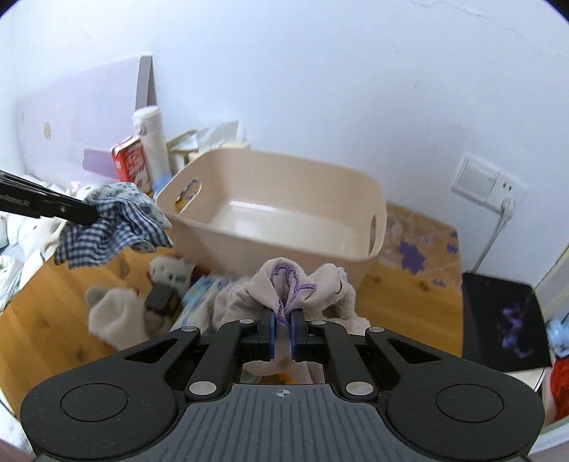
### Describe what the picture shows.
A black gripper is in front of a wooden surface holding crumpled fabric and an open box, while another arm on the left holds a dark patterned cloth.

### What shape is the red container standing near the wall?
cylindrical

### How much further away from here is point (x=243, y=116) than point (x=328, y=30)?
18.0 centimeters

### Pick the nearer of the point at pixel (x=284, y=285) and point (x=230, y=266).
The point at pixel (x=284, y=285)

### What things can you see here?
box, crumpled cloths, can, white bottle, wall outlet, cable

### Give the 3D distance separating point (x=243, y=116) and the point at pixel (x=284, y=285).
53.1 centimeters

